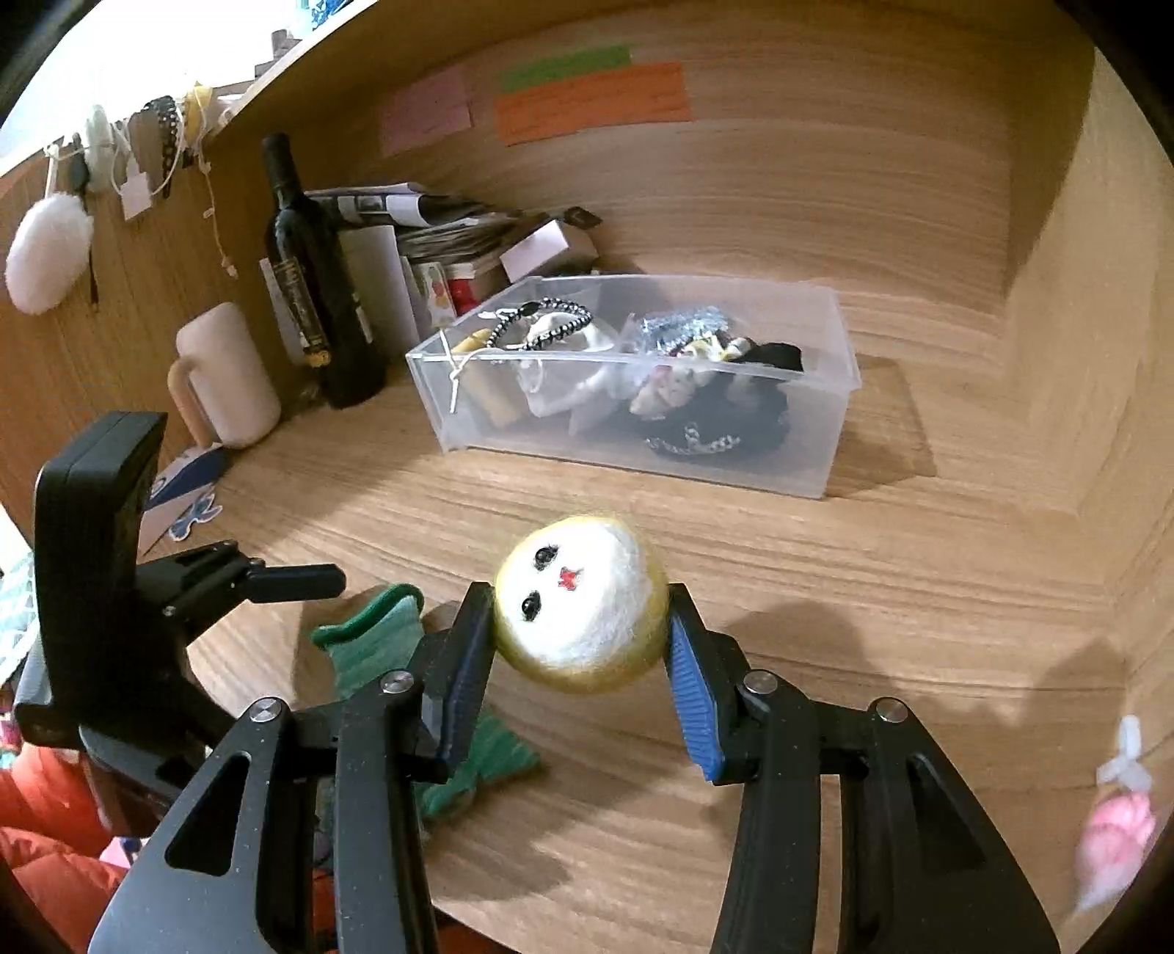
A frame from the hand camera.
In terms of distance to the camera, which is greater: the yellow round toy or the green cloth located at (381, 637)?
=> the green cloth
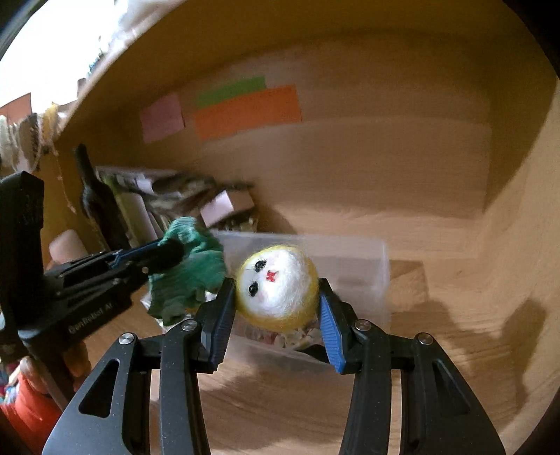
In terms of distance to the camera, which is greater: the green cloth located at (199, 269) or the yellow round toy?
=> the green cloth
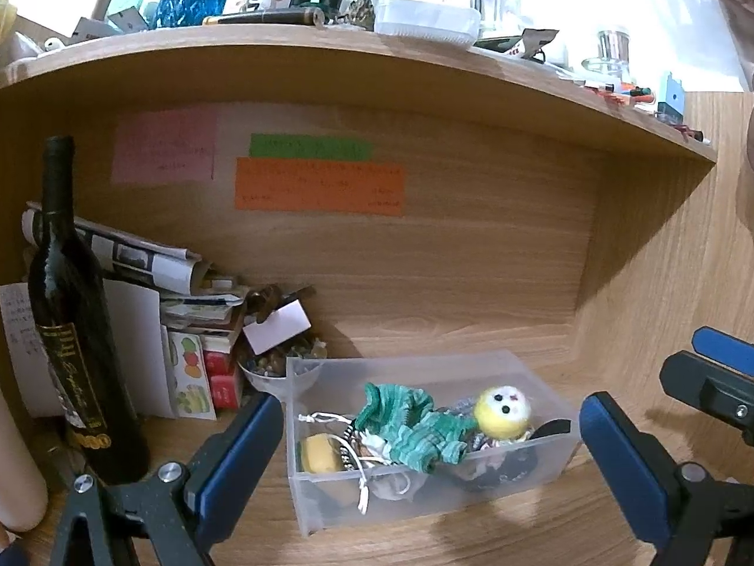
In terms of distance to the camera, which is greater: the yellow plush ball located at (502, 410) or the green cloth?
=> the yellow plush ball
